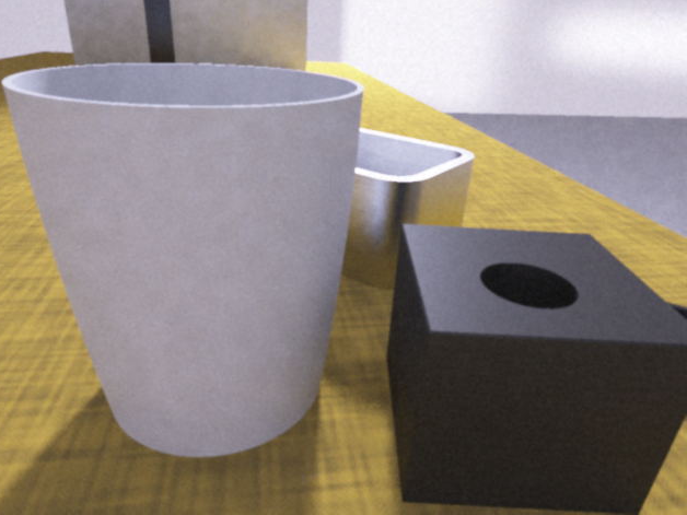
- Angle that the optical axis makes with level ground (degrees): 26
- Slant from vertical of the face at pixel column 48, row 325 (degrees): 90
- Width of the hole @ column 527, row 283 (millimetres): 25
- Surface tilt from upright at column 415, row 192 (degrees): 0
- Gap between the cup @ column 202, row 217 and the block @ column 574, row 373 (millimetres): 19
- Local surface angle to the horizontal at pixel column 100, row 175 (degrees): 88
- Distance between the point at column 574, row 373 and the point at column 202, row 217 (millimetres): 92
